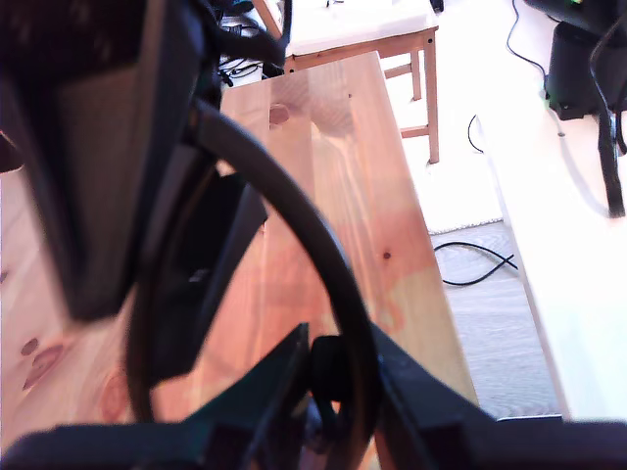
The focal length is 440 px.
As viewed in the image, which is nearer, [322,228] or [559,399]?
[322,228]

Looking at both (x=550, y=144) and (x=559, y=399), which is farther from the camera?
(x=550, y=144)

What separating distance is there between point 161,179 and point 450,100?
174.1cm

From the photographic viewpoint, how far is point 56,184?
0.298 ft

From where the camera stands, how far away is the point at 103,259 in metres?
0.09

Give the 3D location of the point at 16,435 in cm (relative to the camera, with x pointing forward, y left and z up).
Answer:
(30.9, 21.3, -13.6)

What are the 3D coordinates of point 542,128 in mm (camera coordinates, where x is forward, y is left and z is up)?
(367, -183, 92)

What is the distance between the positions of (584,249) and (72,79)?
29.8cm

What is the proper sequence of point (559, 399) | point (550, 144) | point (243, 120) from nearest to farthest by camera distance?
point (559, 399) < point (550, 144) < point (243, 120)

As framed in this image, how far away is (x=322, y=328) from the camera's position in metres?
0.31

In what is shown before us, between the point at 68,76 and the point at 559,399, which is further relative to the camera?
the point at 559,399

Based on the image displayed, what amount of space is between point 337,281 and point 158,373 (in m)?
0.05

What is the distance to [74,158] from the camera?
9.4cm

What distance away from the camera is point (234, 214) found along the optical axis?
14.2 cm

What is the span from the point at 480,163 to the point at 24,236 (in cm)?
129.5

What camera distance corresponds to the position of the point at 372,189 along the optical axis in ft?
1.25

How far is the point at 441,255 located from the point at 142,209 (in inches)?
47.89

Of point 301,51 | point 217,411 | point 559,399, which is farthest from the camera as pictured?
point 301,51

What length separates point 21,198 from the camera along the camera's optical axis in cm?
50.6

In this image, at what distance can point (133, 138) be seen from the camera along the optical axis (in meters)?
0.09

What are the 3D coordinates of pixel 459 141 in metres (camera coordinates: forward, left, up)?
(1.513, -0.476, 0.337)

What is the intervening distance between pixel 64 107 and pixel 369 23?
45.21 inches

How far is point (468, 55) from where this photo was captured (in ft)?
6.03
